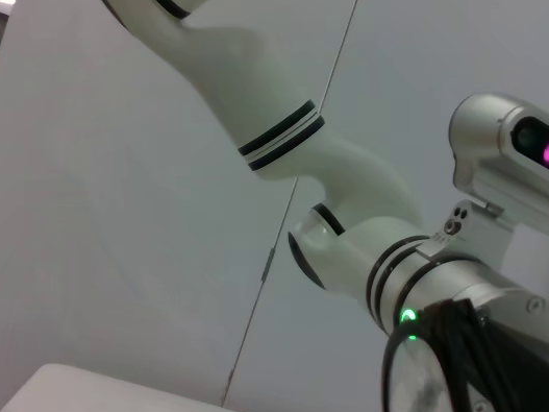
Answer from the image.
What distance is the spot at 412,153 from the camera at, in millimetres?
Around 743 millimetres.

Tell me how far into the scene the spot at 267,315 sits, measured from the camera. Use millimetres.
It's 747 millimetres away.

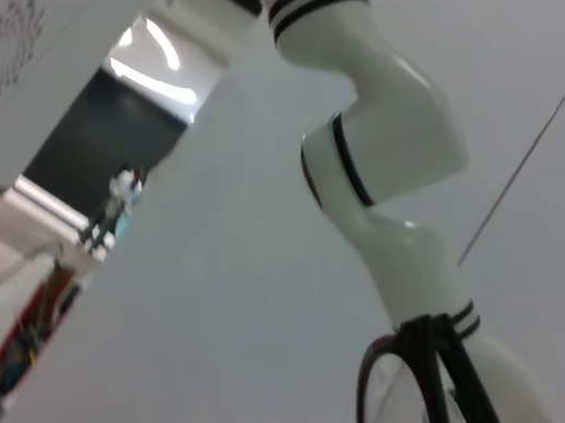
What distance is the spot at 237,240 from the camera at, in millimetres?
Around 786 millimetres.

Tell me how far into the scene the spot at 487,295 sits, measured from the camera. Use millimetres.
It's 761 millimetres away.

